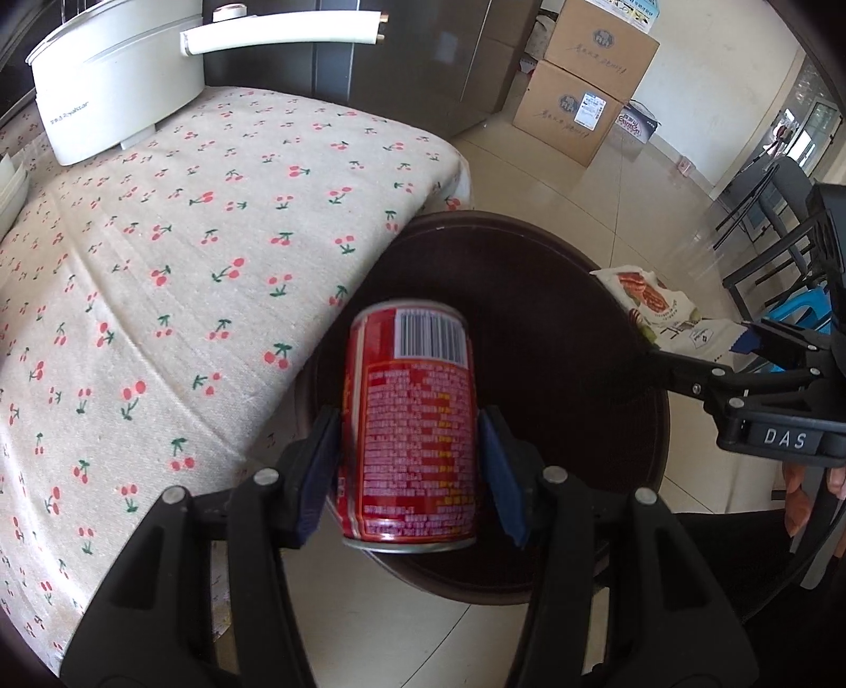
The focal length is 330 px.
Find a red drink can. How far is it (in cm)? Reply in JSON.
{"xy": [410, 471], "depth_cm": 8.8}
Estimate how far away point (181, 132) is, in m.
0.210
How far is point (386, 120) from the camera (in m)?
0.241
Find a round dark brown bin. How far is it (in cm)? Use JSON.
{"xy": [548, 331], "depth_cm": 28.8}
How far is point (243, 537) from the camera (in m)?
0.053
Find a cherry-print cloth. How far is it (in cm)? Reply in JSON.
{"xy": [174, 275], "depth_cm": 13.1}
